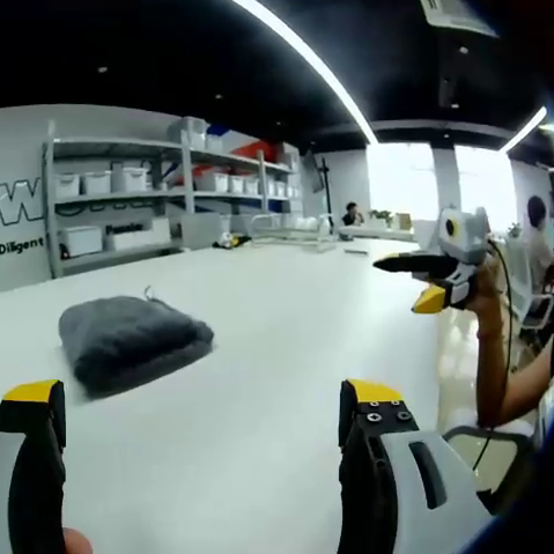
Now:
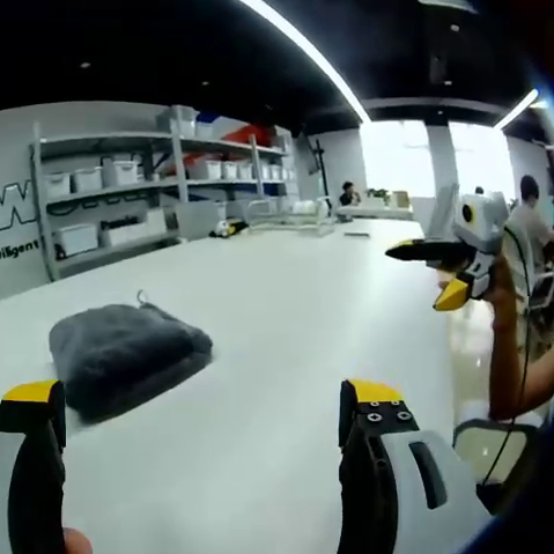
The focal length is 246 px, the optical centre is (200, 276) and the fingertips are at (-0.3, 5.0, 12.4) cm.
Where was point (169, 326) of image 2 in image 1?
[175, 316]
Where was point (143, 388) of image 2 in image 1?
[149, 368]
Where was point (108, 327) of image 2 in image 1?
[118, 314]
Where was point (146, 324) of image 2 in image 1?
[154, 313]
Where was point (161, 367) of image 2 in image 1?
[167, 350]
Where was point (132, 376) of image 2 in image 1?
[138, 358]
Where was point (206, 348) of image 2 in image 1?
[208, 338]
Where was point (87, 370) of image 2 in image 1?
[99, 346]
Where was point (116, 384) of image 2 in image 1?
[123, 364]
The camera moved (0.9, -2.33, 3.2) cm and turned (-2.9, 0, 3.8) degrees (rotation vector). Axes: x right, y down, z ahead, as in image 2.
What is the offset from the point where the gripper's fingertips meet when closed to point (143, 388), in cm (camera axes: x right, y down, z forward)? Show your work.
In image 1: (149, 368)
Lens distortion: too large to triangulate
Estimated depth ≈ 24.3 cm
Right of the camera ≈ -6.2 cm
Down from the camera ≈ 12.1 cm
From the fingertips = (right, down, depth) - fingertips = (-6.2, 12.1, 24.3) - (-0.3, 5.0, 12.4) = (-5.9, 7.1, 11.9) cm
Between the fingers? no
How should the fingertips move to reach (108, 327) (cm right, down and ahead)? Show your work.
In image 1: (118, 314)
Lens distortion: too large to triangulate
Estimated depth ≈ 29.1 cm
Right of the camera ≈ -11.7 cm
Down from the camera ≈ 6.5 cm
From the fingertips = (right, down, depth) - fingertips = (-11.7, 6.5, 29.1) - (-0.3, 5.0, 12.4) = (-11.4, 1.5, 16.7) cm
Between the fingers? no
